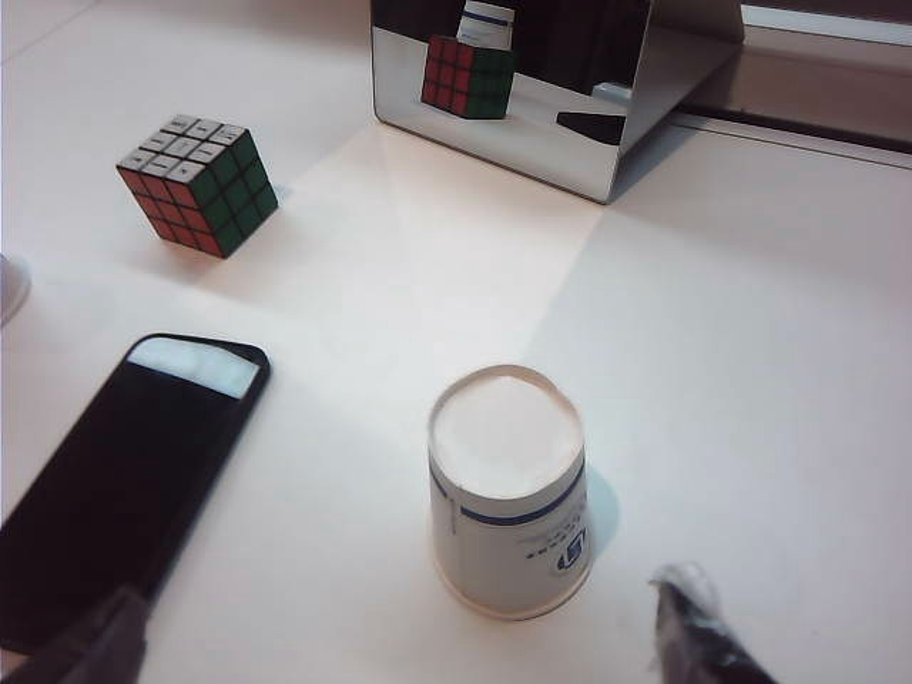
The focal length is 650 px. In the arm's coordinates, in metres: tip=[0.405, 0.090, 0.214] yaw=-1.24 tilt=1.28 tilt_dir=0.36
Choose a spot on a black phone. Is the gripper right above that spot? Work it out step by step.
Black phone: pixel (120, 478)
Where the gripper would land: below the image
Gap right in the image: about -0.167 m
Gap up in the image: about 0.113 m
Image right, in the arm's axes = (cos(yaw), sin(yaw)) = (cos(-1.24), sin(-1.24)) = (0.325, -0.946)
Image up, in the arm's axes = (-sin(yaw), cos(yaw)) = (0.946, 0.325)
Move = gap right * image right + gap up * image up = -0.167 * (0.325, -0.946) + 0.113 * (0.946, 0.325) = (0.053, 0.195) m
New position = tip + move = (0.405, 0.090) + (0.053, 0.195) = (0.458, 0.285) m
Length of the move = sqrt(0.053^2 + 0.195^2) = 0.202 m
Lined up (within 0.02 m)? 0.202 >= 0.02, so no
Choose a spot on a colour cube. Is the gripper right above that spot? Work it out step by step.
Colour cube: pixel (200, 181)
Where the gripper would land: below the image
Gap right in the image: about -0.157 m
Gap up in the image: about 0.273 m
Image right, in the arm's axes = (cos(yaw), sin(yaw)) = (cos(-1.24), sin(-1.24)) = (0.325, -0.946)
Image up, in the arm's axes = (-sin(yaw), cos(yaw)) = (0.946, 0.325)
Move = gap right * image right + gap up * image up = -0.157 * (0.325, -0.946) + 0.273 * (0.946, 0.325) = (0.207, 0.237) m
New position = tip + move = (0.405, 0.090) + (0.207, 0.237) = (0.612, 0.327) m
Length of the move = sqrt(0.207^2 + 0.237^2) = 0.315 m
Lined up (within 0.02 m)? 0.315 >= 0.02, so no
